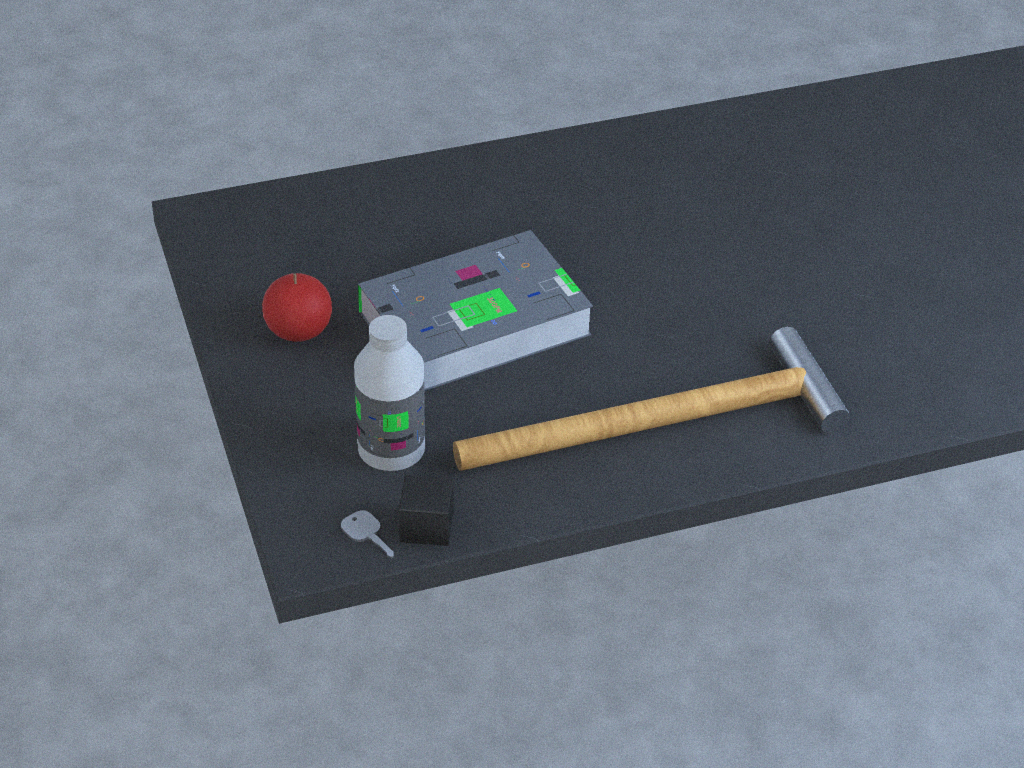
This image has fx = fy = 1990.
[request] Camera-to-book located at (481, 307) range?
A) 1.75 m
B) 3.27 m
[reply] A
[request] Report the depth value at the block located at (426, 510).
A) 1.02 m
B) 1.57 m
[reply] B
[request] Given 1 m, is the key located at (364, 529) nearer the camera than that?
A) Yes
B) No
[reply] B
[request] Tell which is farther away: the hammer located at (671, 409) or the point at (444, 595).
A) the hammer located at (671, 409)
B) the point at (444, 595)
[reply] B
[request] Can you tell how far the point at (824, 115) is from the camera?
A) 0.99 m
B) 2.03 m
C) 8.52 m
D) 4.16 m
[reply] B
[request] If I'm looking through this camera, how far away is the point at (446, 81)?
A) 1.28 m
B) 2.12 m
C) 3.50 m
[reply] C
